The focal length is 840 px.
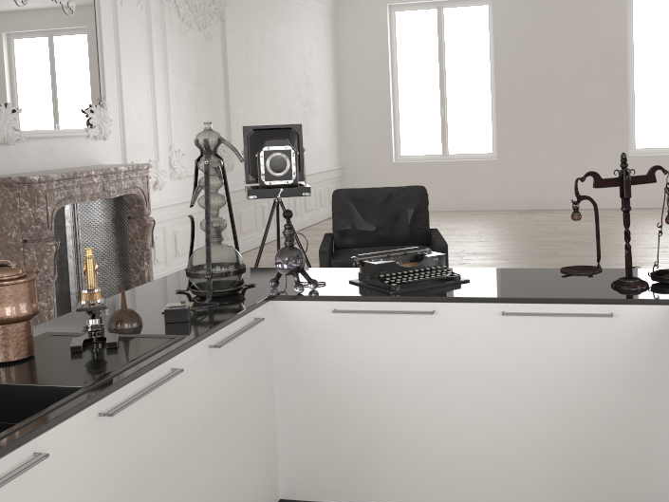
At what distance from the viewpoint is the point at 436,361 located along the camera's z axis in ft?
9.92

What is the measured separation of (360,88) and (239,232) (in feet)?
15.7

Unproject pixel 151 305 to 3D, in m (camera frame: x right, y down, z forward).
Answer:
(-0.66, 0.19, 3.11)

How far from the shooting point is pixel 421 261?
329 cm

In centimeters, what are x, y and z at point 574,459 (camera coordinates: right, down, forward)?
(83, 72, 293)

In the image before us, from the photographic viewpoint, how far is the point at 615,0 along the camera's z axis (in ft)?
41.0

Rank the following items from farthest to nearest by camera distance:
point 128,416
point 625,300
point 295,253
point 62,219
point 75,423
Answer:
point 62,219 > point 295,253 > point 625,300 > point 128,416 > point 75,423

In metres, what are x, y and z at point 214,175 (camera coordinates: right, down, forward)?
(-0.45, -0.29, 3.17)

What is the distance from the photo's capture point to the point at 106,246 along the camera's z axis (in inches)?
285

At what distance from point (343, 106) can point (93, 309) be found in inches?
467

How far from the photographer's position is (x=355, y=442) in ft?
10.4

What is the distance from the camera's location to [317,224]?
1276cm

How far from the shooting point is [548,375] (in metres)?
2.91

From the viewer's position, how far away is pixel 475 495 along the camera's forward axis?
3.06m

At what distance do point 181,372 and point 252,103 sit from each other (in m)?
8.38

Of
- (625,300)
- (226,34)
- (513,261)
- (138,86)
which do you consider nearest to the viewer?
(625,300)

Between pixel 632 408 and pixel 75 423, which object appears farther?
pixel 632 408

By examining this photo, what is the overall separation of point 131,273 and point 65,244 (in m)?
0.58

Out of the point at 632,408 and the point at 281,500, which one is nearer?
the point at 632,408

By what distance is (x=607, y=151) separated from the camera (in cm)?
1290

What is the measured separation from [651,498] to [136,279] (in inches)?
205

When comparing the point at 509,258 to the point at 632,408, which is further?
the point at 509,258

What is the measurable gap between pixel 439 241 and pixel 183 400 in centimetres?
405
